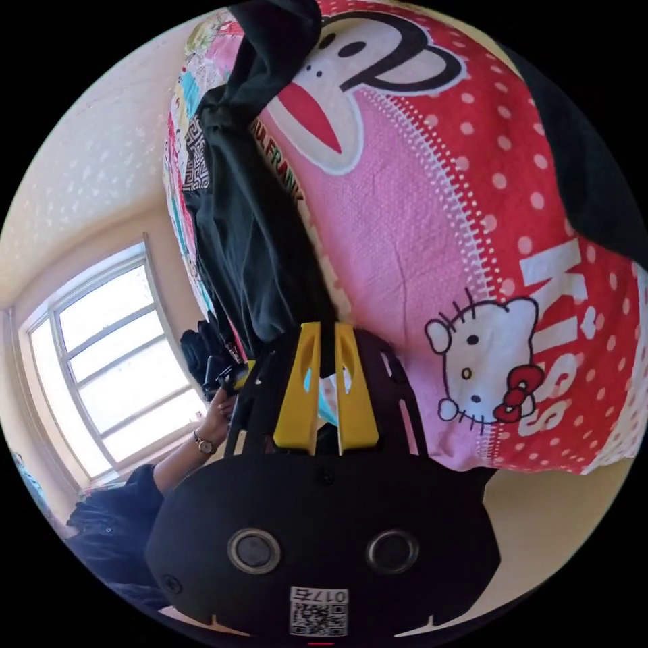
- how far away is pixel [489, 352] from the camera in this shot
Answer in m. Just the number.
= 0.071
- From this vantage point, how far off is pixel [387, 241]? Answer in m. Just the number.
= 0.094
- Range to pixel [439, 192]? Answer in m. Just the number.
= 0.062
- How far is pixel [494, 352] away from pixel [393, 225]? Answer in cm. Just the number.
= 8.2
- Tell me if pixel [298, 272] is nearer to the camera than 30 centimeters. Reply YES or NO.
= YES.
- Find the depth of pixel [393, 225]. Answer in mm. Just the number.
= 87
